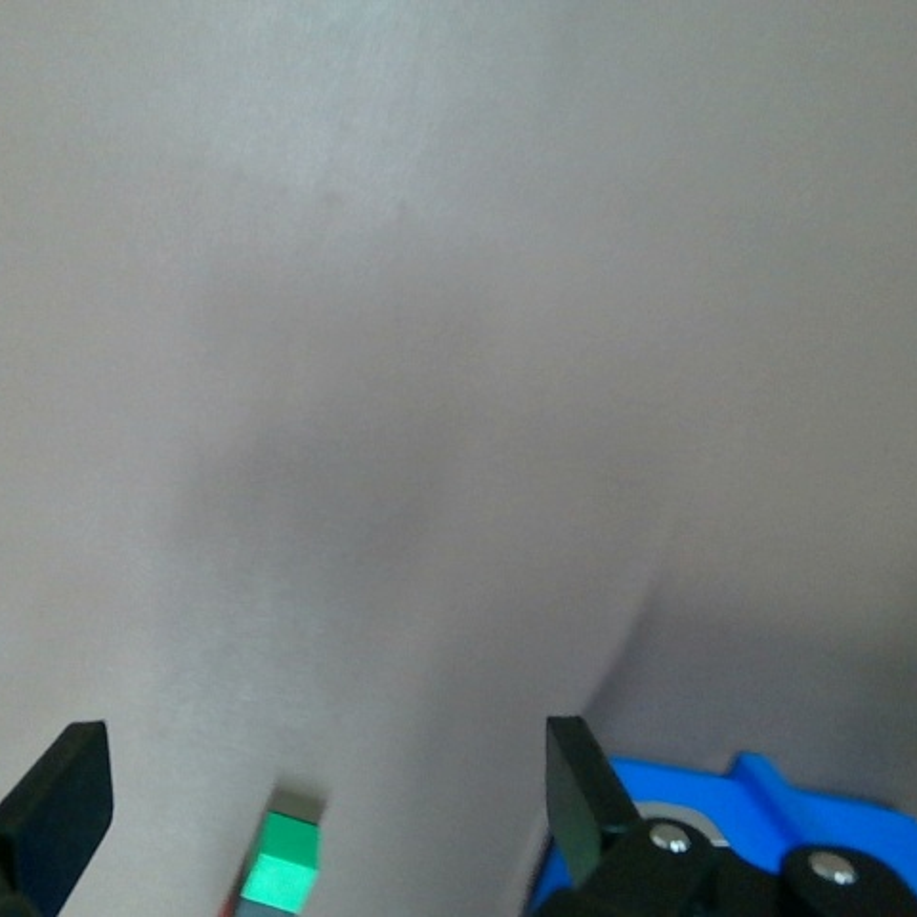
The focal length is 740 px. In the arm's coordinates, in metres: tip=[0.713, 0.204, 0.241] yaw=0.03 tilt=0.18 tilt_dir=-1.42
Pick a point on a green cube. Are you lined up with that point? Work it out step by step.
Green cube: at (281, 860)
Where the gripper would land: (342, 440)
Gap right in the image ≈ -0.043 m
Gap up in the image ≈ -0.256 m
Image right, in the arm's axes = (cos(yaw), sin(yaw)) = (cos(0.03), sin(0.03)) = (1.000, 0.030)
Image up, in the arm's axes = (-sin(yaw), cos(yaw)) = (-0.030, 1.000)
Move = gap right * image right + gap up * image up = -0.043 * (1.000, 0.030) + (-0.256) * (-0.030, 1.000) = (-0.035, -0.257) m
New position = tip + move = (0.713, 0.204) + (-0.035, -0.257) = (0.678, -0.053) m
Length of the move = sqrt((-0.035)^2 + (-0.257)^2) = 0.259 m
Lined up (within 0.02 m)? 0.259 >= 0.02, so no
